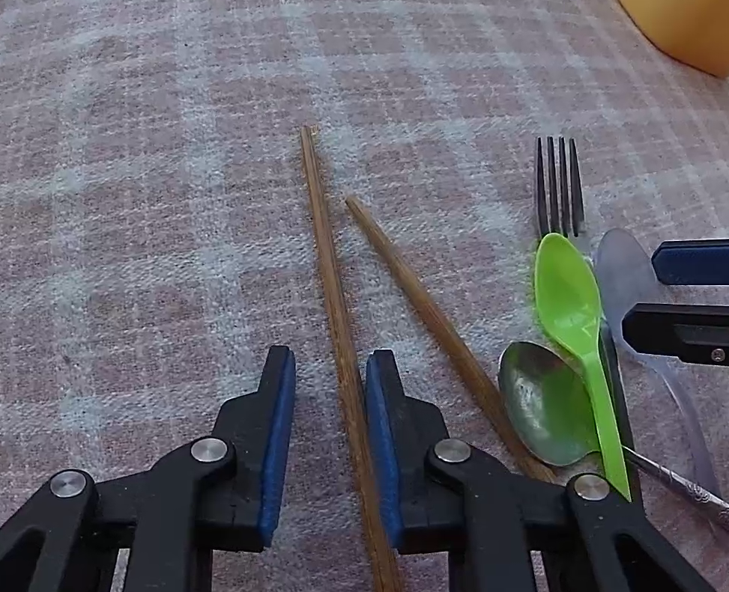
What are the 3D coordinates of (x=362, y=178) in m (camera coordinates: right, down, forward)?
(-0.001, -0.040, 0.155)

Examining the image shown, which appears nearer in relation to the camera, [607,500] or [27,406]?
[607,500]

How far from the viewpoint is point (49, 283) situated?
0.120 meters

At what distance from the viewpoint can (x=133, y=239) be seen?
5.14 inches

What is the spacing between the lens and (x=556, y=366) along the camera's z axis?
0.446 feet

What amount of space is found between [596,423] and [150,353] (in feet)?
0.458

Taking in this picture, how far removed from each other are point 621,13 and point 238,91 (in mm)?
283

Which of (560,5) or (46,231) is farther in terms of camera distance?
(560,5)

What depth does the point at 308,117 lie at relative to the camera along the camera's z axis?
15.9cm

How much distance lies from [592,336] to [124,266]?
15.3 centimetres

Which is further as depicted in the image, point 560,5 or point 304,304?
point 560,5

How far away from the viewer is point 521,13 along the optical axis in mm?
213

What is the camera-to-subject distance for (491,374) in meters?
0.142

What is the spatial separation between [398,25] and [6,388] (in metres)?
0.215

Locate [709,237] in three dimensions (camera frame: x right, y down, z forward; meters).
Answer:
(0.181, -0.024, 0.190)

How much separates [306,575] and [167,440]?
5.4cm

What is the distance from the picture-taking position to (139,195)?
13.5 cm

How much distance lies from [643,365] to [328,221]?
0.132 meters

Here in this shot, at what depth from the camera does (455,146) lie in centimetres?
16.9

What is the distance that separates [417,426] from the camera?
0.304ft

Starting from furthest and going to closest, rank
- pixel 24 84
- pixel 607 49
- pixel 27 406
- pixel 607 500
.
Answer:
pixel 607 49, pixel 24 84, pixel 27 406, pixel 607 500

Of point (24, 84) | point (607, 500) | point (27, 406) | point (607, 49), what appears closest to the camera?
point (607, 500)

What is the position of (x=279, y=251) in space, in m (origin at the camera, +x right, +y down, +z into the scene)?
(-0.026, -0.014, 0.140)
